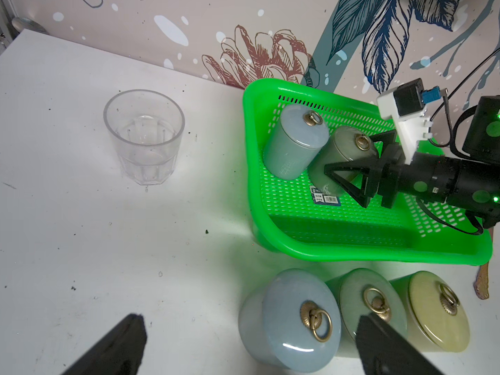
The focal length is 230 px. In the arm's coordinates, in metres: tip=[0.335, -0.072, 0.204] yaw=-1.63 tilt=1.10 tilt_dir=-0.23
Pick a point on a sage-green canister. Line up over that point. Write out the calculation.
Sage-green canister: pixel (342, 150)
Going straight down, the gripper lands at: (194, 345)
Error right in the image ≈ 0.163 m
Error up in the image ≈ 0.217 m
Image right, in the arm's axes = (cos(yaw), sin(yaw)) = (cos(-1.63), sin(-1.63)) = (-0.059, -0.998)
Image up, in the arm's axes = (-sin(yaw), cos(yaw)) = (0.998, -0.059)
Move = error right × image right + error up × image up = 0.163 × (-0.059, -0.998) + 0.217 × (0.998, -0.059) = (0.207, -0.175) m
New position = tip + move = (0.335, -0.072) + (0.207, -0.175) = (0.542, -0.247) m
Distance to move = √(0.207² + (-0.175)²) = 0.271 m
Already lined up (within 0.02 m)? 0.271 ≥ 0.02, so no
